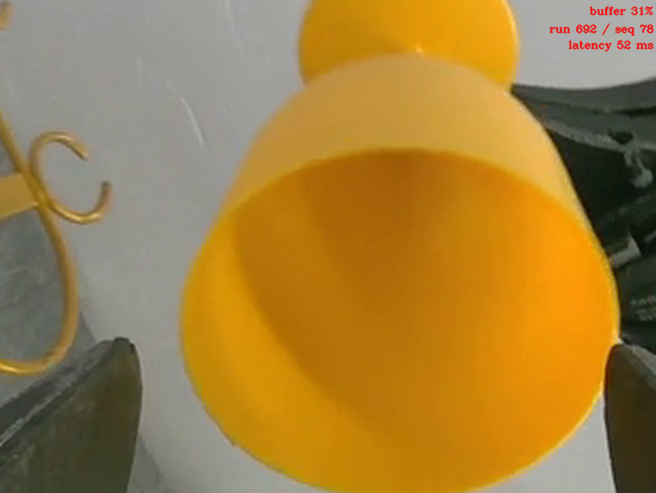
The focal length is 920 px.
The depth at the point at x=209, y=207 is 34.0 in.
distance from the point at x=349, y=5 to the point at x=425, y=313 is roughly 5.9 in
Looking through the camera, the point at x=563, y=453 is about 32.5 in away.
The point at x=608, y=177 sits 12.5 in from the camera.
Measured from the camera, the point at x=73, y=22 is 33.8 in away.
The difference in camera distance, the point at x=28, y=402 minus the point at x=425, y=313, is -2.7 in.
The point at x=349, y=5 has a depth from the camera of 11.9 in.
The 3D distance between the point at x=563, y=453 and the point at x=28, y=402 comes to 30.4 in.
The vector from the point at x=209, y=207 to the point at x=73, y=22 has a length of 8.3 in.
